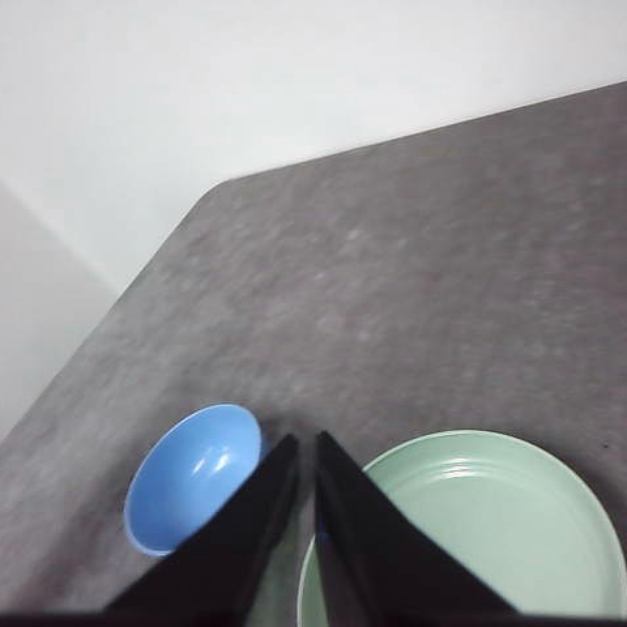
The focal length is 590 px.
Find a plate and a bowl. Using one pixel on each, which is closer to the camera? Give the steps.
Plate: at (483, 528), depth ~ 38.1 cm
Bowl: at (193, 476), depth ~ 54.0 cm
Compare the depths: 38.1 < 54.0
Closer: plate
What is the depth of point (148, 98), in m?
0.98
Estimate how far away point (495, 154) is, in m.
0.67
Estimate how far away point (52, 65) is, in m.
1.02
